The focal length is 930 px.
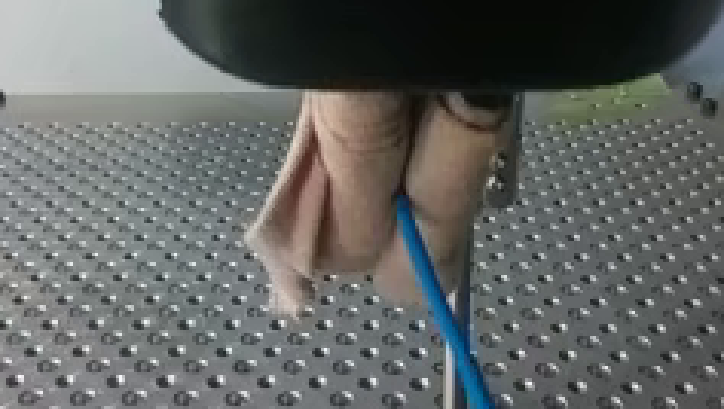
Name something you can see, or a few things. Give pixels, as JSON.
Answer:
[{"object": "blue cable", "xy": [426, 273]}]

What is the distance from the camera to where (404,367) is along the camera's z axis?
0.373 m

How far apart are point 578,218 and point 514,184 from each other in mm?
232

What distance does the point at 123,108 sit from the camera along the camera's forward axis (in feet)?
2.132

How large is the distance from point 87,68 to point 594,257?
833 millimetres

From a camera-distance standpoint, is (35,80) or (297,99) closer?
(297,99)

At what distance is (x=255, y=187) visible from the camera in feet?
1.728

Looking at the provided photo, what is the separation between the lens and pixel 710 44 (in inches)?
29.89

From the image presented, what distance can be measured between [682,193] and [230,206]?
24.7 centimetres

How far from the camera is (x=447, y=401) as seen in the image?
300 millimetres

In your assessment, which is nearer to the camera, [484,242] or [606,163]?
[484,242]

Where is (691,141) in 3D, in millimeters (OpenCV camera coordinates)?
(203, -39, 576)

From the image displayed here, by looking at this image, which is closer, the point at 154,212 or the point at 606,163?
the point at 154,212

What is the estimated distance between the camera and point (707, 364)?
14.63 inches

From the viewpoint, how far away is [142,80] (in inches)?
44.48

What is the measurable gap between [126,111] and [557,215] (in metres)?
0.318

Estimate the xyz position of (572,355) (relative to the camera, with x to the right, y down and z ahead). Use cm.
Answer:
(8.5, 6.1, 38.1)

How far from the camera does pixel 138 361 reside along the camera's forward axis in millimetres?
379
